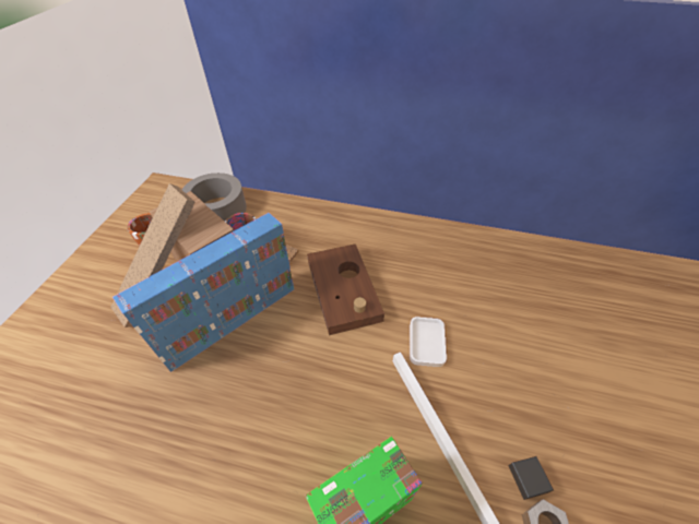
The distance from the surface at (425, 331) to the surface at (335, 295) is 5.6 in.
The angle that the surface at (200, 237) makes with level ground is 0°.
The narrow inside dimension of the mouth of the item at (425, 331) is 1.7 in.
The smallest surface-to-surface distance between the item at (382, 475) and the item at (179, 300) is 10.0 in.
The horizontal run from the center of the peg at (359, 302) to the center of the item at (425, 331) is 4.2 in.
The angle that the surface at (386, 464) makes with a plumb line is 90°.
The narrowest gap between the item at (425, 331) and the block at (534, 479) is 5.4 in.
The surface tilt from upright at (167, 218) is 46°.
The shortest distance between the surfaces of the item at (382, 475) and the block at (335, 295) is 7.0 in.
